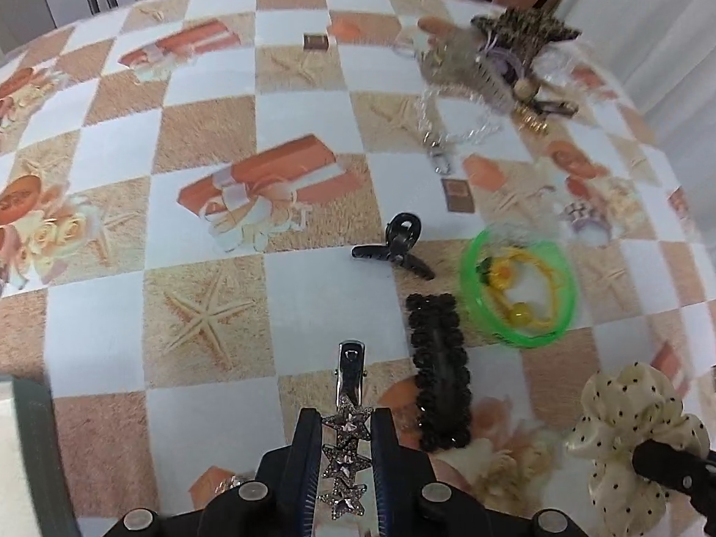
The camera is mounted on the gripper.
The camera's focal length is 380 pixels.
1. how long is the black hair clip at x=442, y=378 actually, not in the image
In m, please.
I make the black hair clip at x=442, y=378 about 0.078 m.
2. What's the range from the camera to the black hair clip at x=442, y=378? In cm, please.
Close to 17.8 cm.
